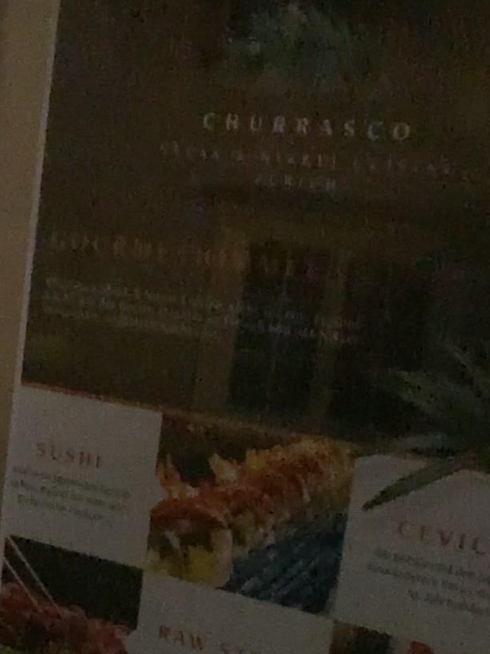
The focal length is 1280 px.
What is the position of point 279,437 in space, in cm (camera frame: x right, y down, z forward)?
(2, 5, 61)

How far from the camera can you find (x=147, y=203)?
0.64 metres

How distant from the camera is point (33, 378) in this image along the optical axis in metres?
0.67

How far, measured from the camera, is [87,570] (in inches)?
25.8

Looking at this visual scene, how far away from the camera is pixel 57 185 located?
667 millimetres

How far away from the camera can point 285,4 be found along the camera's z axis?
606 mm

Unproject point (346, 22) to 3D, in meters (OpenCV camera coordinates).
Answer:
(0.04, -0.14, 0.60)

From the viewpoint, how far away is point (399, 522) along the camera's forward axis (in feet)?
1.91

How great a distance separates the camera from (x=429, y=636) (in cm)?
57

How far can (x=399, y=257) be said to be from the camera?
0.58 metres

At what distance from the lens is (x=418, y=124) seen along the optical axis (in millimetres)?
580
